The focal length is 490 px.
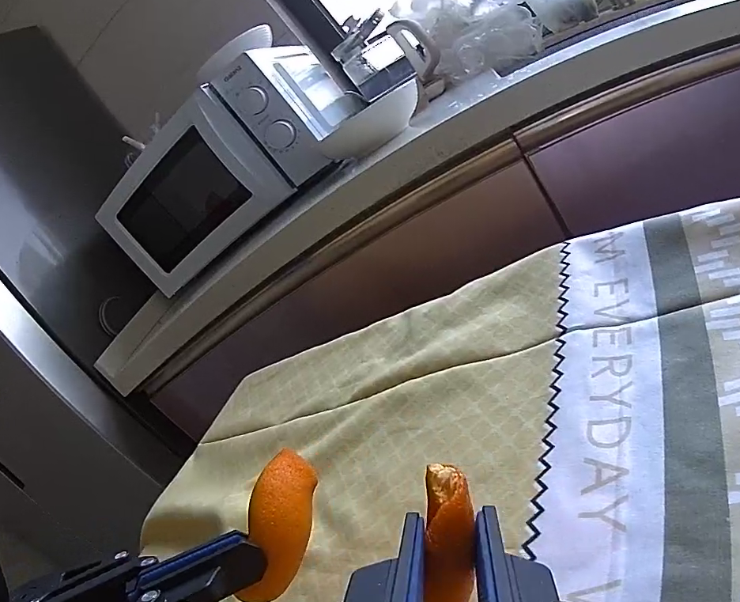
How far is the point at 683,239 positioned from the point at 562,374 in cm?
10.0

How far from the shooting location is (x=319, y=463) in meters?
0.276

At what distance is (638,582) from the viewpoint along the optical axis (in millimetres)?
111

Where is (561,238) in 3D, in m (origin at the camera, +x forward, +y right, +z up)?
(0.529, 0.216, 0.079)

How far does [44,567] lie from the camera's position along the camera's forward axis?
45.18 inches

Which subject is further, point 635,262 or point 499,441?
point 635,262

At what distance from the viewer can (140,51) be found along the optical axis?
1.024 meters

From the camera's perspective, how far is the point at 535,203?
0.515m

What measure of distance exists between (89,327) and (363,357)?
2.289 feet

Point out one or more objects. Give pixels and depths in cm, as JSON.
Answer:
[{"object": "microwave", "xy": [189, 200], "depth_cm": 81.7}]

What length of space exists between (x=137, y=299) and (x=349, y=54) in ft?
2.154

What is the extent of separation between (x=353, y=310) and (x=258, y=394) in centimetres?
21.8

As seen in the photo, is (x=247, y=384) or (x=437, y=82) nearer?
(x=247, y=384)

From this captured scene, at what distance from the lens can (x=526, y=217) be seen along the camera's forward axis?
1.722 ft

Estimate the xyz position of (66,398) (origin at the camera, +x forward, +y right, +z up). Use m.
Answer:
(0.711, -0.531, -0.132)

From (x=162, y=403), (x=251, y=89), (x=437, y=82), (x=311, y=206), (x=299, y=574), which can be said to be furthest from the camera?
(x=437, y=82)

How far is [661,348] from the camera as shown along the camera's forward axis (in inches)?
7.08

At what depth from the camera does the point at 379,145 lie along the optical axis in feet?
2.186
